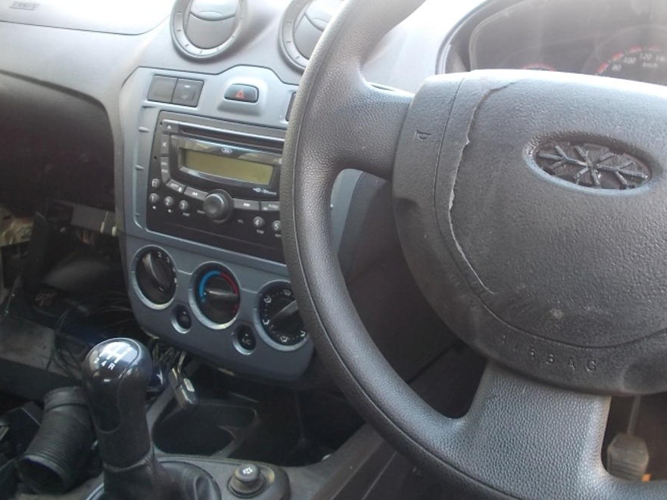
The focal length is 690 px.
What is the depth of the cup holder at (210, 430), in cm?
70.8
